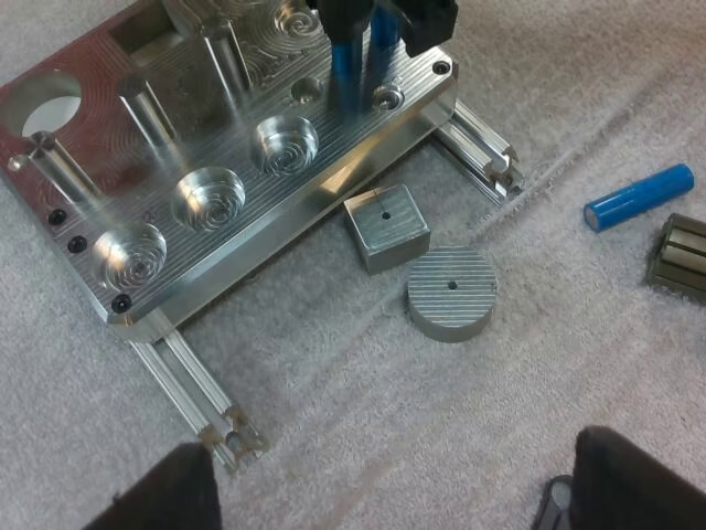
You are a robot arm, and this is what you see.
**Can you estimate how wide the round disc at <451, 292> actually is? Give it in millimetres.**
Approximately 49 mm.

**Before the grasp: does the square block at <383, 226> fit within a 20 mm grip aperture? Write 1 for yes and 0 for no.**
0

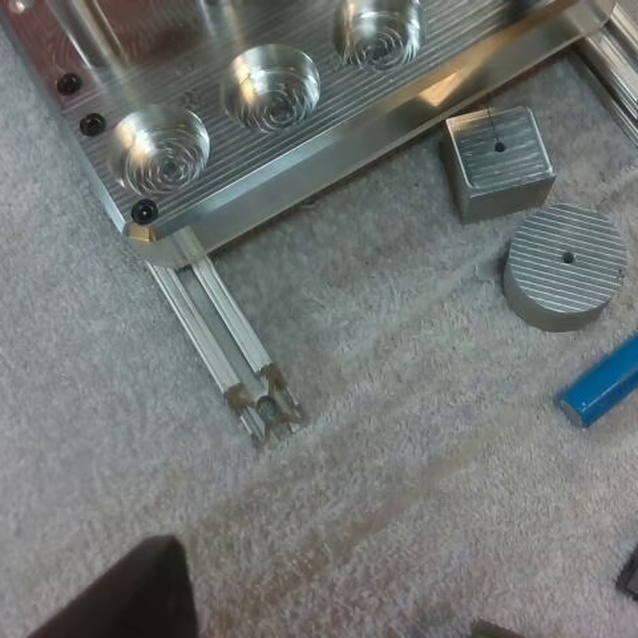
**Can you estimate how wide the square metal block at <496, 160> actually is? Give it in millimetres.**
Approximately 45 mm.

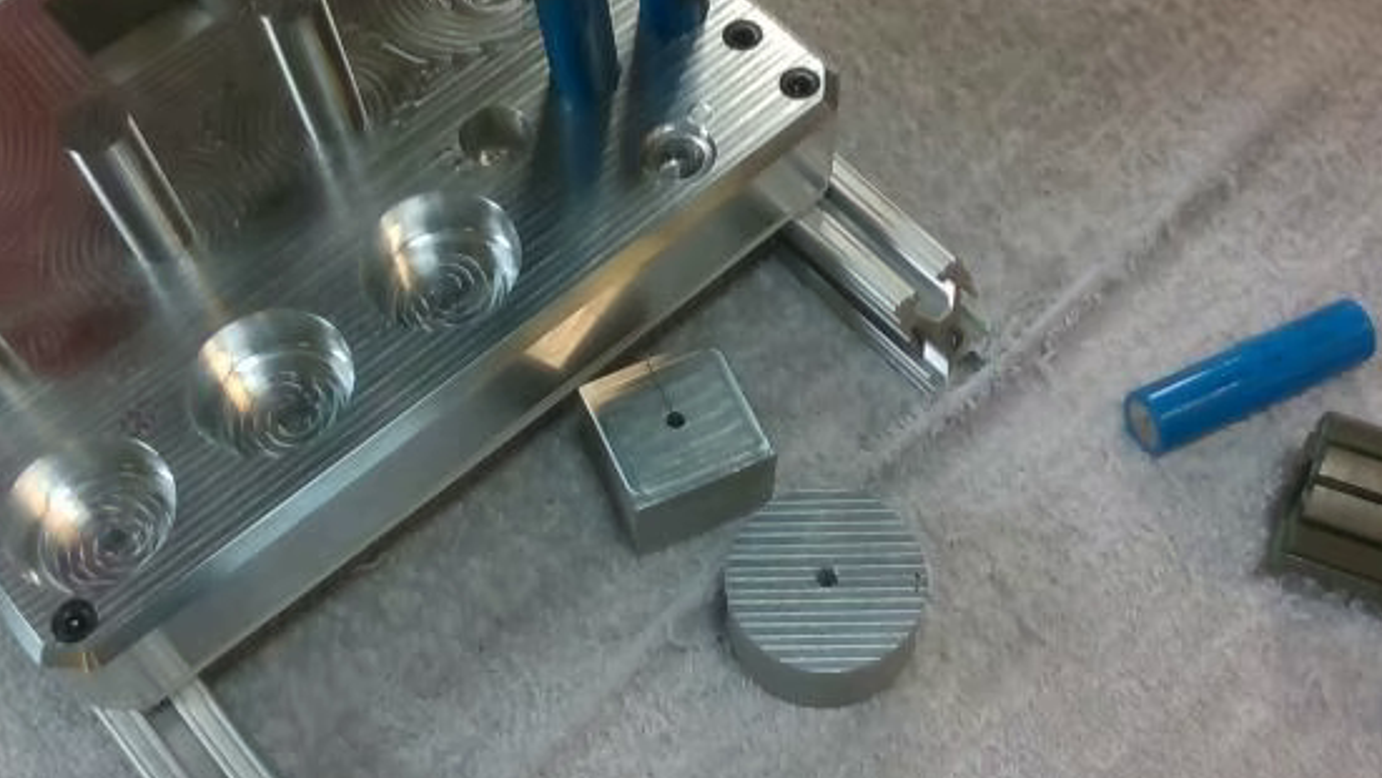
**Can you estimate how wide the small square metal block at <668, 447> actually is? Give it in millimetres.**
Approximately 42 mm.

